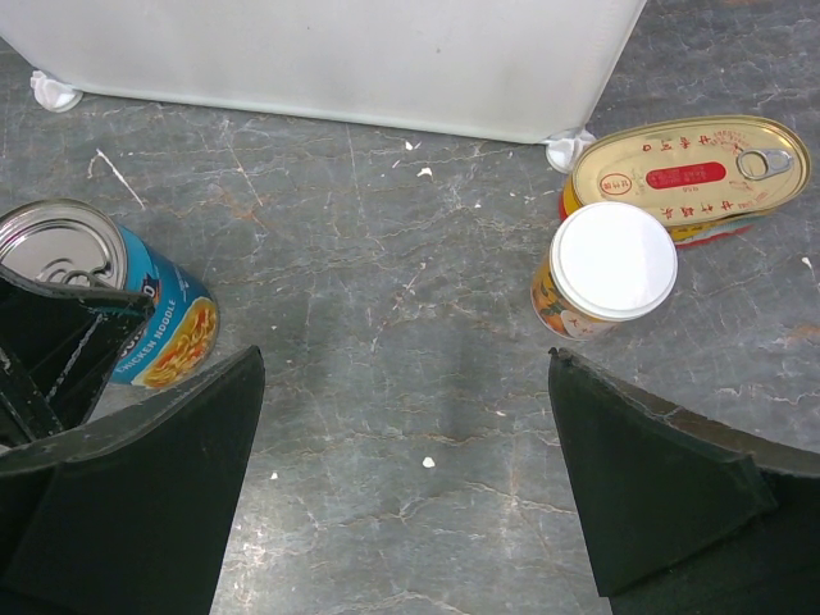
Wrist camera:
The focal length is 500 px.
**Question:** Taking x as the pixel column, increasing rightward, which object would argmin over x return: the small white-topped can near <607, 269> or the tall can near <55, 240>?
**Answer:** the tall can

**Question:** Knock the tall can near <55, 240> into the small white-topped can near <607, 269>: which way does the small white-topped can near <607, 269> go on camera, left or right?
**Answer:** right

